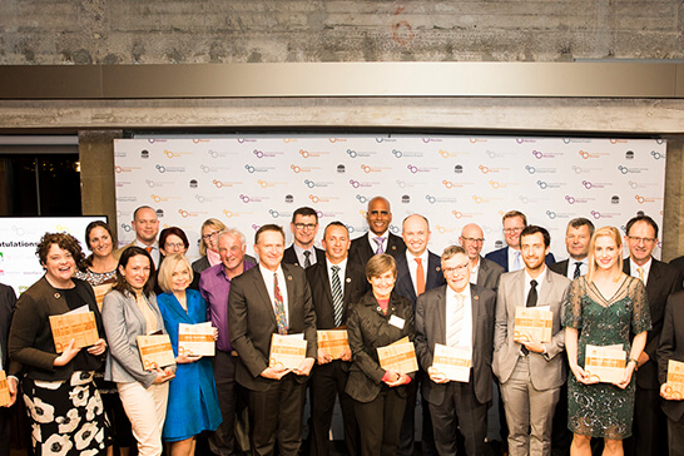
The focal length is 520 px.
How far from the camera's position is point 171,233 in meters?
4.16

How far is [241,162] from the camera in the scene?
5034mm

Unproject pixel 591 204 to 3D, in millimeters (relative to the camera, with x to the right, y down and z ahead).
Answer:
(2308, -215, 4657)

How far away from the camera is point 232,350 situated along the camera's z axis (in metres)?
3.66

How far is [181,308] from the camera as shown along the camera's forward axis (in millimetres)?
3439

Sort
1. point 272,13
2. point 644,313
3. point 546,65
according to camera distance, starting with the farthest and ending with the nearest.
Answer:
point 272,13
point 546,65
point 644,313

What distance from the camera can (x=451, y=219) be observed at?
4.78 meters

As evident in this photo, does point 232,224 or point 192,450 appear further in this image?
point 232,224

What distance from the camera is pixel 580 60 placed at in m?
4.85

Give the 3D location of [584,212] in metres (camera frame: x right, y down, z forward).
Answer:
(2.24, -0.15, 4.67)

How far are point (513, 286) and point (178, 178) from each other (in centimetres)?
329

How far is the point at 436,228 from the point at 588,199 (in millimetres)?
1422

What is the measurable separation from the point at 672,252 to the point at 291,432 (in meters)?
3.81

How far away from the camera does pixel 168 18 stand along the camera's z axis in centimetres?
530

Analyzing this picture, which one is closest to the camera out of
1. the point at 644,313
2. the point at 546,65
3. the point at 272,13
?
the point at 644,313

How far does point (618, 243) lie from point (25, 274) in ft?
15.6

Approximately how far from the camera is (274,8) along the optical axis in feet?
17.0

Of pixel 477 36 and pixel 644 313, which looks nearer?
pixel 644 313

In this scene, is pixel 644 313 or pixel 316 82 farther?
pixel 316 82

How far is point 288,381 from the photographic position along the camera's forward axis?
3.45 m

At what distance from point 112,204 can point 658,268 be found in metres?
4.78

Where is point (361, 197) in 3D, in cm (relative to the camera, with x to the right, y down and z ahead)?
(19, -28, 487)

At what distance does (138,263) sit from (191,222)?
1929 millimetres
